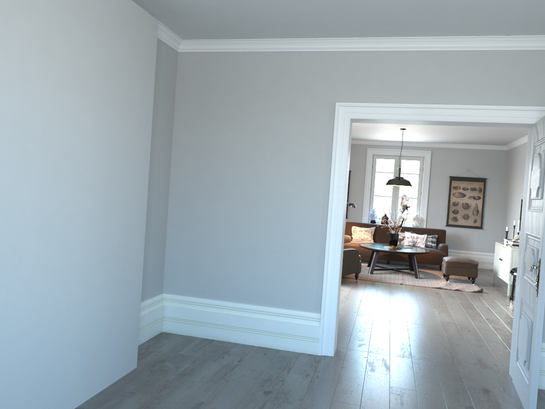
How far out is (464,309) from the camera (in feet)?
20.7

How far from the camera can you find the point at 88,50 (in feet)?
9.03

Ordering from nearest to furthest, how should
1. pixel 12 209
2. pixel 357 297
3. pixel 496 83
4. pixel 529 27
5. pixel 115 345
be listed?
pixel 12 209 < pixel 115 345 < pixel 529 27 < pixel 496 83 < pixel 357 297

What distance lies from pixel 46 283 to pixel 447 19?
3.20m

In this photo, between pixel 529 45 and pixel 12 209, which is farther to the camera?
pixel 529 45

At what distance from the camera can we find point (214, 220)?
4.39m

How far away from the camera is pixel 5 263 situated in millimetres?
2265

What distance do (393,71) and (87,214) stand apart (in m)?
2.70

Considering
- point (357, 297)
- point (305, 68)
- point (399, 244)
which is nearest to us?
point (305, 68)

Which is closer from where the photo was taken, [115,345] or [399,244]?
[115,345]

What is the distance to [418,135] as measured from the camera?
9.58 meters

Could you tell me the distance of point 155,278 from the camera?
4.36 meters

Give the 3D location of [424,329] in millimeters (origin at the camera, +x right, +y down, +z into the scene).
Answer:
(1661, 1403, 5158)

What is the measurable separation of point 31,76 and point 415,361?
3.64 m

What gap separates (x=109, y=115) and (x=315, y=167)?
6.05 feet

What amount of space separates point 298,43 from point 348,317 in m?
3.09

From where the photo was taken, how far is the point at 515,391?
11.8 ft

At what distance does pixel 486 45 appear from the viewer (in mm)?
3784

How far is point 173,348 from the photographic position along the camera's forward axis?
403cm

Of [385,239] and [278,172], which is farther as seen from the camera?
[385,239]

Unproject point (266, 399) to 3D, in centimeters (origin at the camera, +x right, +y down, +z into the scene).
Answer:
(-4, 133, 318)

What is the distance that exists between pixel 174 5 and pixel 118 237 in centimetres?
177

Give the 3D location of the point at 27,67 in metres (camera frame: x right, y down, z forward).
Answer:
(-1.20, -0.65, 2.31)
